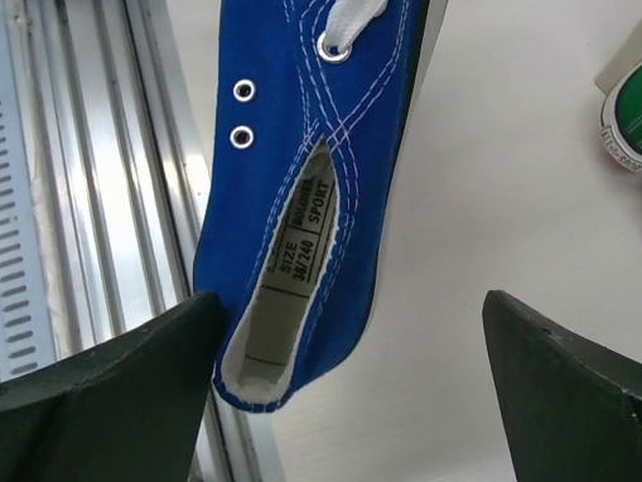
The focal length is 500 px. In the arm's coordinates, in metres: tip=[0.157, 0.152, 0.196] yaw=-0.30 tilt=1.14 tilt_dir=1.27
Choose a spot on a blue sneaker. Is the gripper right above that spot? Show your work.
Blue sneaker: at (332, 11)
Where the gripper would land: (352, 303)
Gap right in the image ≈ -0.004 m
Gap up in the image ≈ 0.075 m
Image right, in the arm's axes = (cos(yaw), sin(yaw)) = (cos(-0.30), sin(-0.30)) = (0.955, -0.296)
Image up, in the arm's axes = (-sin(yaw), cos(yaw)) = (0.296, 0.955)
Move = gap right · image right + gap up · image up = -0.004 · (0.955, -0.296) + 0.075 · (0.296, 0.955) = (0.018, 0.073) m
New position = tip + move = (0.157, 0.152) + (0.018, 0.073) = (0.175, 0.225) m
Length of the move = √(0.018² + 0.073²) = 0.075 m
Lined up (within 0.02 m)? 0.075 ≥ 0.02, so no
